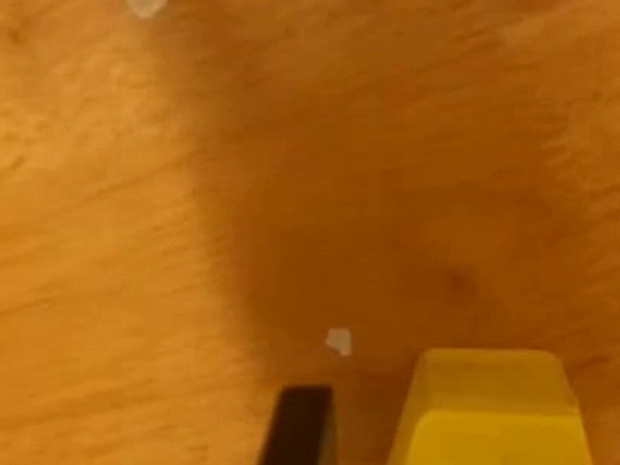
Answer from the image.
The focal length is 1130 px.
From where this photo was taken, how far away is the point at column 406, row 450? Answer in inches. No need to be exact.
The camera is 7 in from the point at column 406, row 450.
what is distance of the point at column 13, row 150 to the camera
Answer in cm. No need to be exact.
Estimated at 23 cm.
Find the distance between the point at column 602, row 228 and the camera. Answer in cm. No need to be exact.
The point at column 602, row 228 sits about 22 cm away.
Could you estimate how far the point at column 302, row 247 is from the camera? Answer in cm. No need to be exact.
Its depth is about 22 cm.
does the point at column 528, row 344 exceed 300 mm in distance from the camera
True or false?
false
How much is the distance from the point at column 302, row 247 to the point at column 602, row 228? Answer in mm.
I'd say 59 mm.
